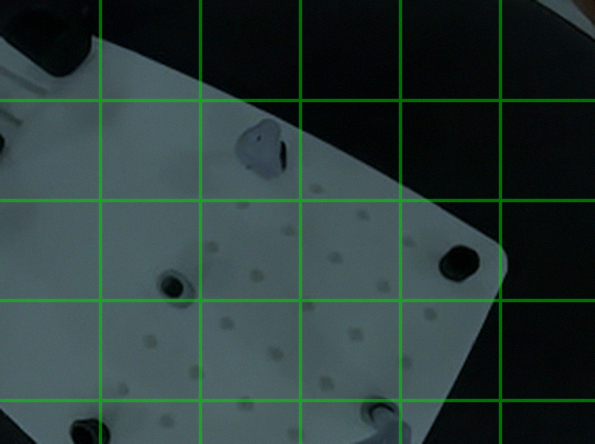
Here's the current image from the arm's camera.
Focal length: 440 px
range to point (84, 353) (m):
0.142
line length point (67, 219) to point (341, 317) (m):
0.114
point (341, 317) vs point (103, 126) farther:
point (103, 126)
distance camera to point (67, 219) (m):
0.161
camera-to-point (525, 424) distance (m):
0.139
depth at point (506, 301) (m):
0.157
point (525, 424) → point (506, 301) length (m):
0.050
